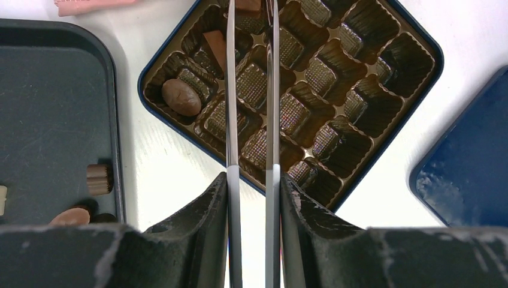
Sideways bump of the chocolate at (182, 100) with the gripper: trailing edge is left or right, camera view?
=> Right.
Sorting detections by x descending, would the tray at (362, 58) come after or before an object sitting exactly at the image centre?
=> Before.
